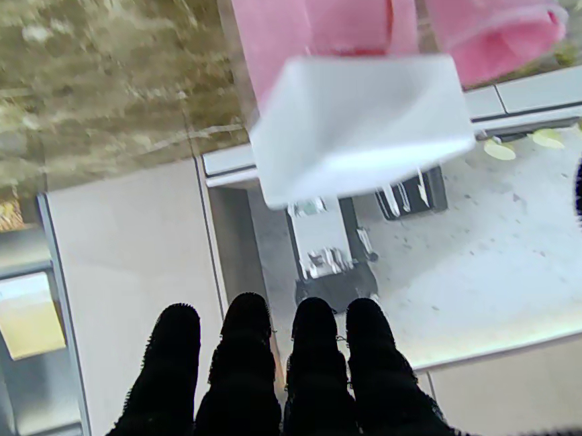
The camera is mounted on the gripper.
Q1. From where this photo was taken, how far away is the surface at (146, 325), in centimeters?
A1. approximately 57.4 centimeters

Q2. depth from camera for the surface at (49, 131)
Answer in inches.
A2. approximately 13.2 inches

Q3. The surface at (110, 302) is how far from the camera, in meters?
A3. approximately 0.585 meters

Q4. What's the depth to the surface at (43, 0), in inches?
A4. approximately 7.7 inches

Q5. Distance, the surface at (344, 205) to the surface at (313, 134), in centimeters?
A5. approximately 45.8 centimeters

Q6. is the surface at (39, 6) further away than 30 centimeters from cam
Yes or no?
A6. no

